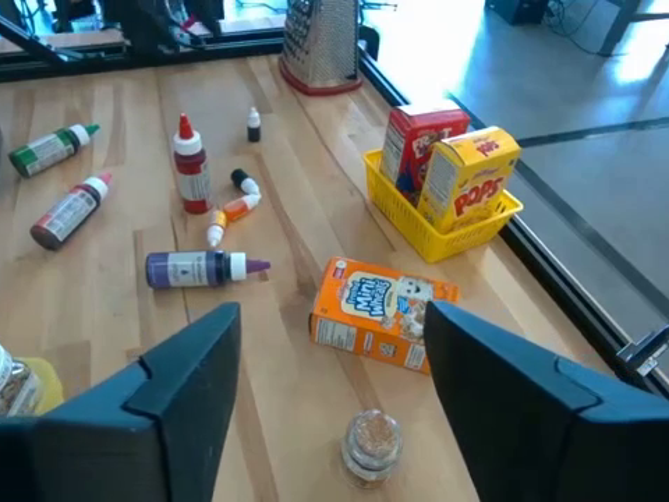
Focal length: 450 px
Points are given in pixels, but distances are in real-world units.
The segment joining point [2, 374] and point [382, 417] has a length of 9.7 inches.
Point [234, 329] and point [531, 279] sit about 18.1 inches from each other.
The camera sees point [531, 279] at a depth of 19.5 inches.
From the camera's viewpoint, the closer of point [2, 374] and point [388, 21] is point [2, 374].
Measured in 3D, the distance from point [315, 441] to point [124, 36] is 28.6 inches.
